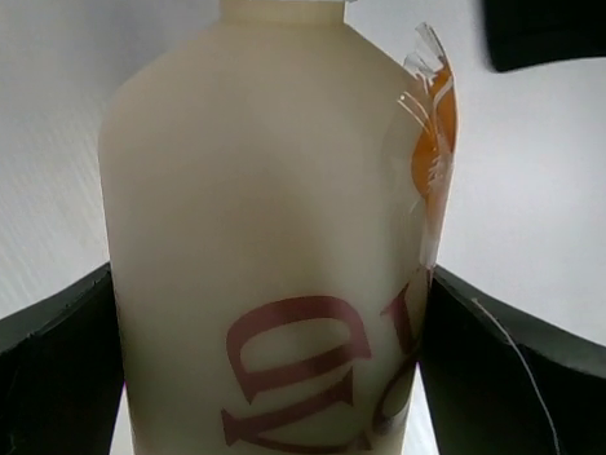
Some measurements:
sensor-to-cream pump bottle seen at (268, 208) distance: 8.4 centimetres
farthest of the spot at (553, 30) and the spot at (133, 323): The spot at (553, 30)
the cream pump bottle seen at (268, 208) ↔ the spot at (281, 97) distance: 1.8 centimetres
